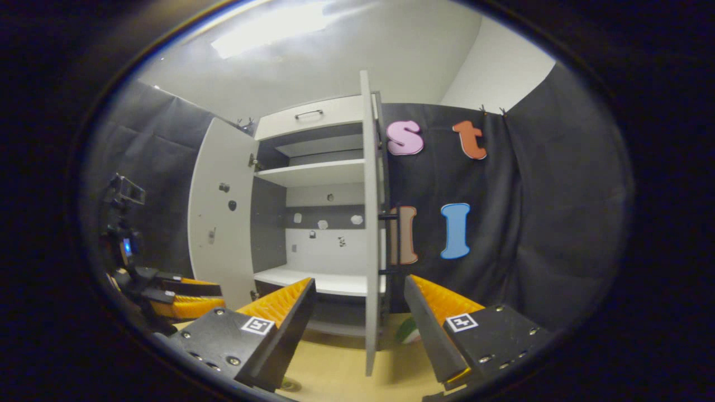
Prompt: Which has the larger depth value, the surface at (450, 85) or the surface at (453, 171)?
Response: the surface at (450, 85)

Prompt: Please report the distance between the lens and the surface at (410, 199).
Response: 84.0 centimetres

Prompt: What's the distance from my viewpoint to the surface at (335, 175)?
Response: 67.6 centimetres

Prompt: Which one is farther, camera-wise: the surface at (243, 248) or the surface at (275, 159)?
Response: the surface at (275, 159)

Prompt: Distance from camera to the surface at (507, 184): does it exceed 40 centimetres? True or false?
Response: true

